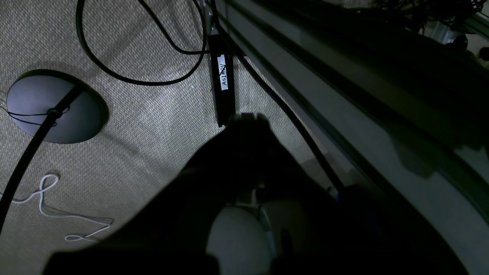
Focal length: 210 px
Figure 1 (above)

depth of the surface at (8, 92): 331 millimetres
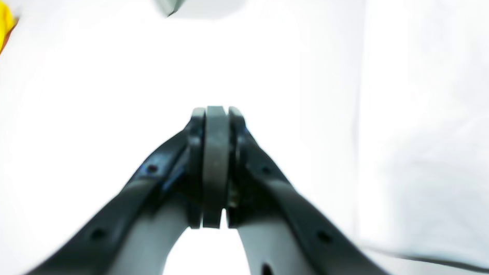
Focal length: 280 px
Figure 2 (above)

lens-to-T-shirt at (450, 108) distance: 244 millimetres
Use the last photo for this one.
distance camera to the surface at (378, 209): 222 millimetres
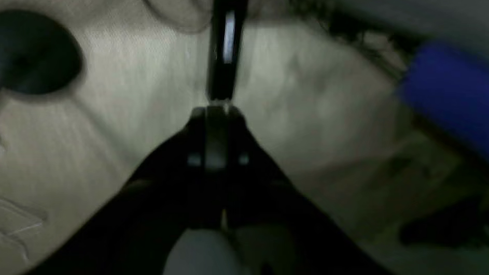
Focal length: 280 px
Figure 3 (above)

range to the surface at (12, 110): 193 millimetres
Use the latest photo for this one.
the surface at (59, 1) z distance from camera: 164 millimetres
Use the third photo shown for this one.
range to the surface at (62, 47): 179 millimetres
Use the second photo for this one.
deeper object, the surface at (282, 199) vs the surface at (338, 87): The surface at (338, 87)
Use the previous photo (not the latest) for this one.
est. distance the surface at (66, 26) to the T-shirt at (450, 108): 638 millimetres
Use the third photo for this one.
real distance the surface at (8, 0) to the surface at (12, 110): 78 millimetres
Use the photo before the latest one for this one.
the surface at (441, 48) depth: 273 millimetres
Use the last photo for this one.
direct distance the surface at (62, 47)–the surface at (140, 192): 161 millimetres
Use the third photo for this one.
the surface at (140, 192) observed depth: 73 millimetres
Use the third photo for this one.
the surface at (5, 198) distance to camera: 235 millimetres
